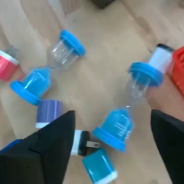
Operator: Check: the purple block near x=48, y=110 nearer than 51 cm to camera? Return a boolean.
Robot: true
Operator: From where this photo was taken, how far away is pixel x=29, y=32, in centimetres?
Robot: 26.9
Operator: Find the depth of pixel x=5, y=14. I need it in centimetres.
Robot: 28.4
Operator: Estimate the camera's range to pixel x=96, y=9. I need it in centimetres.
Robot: 26.2
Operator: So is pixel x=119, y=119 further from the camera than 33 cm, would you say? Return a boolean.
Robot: false
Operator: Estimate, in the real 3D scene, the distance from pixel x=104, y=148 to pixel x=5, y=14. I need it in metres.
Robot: 0.269
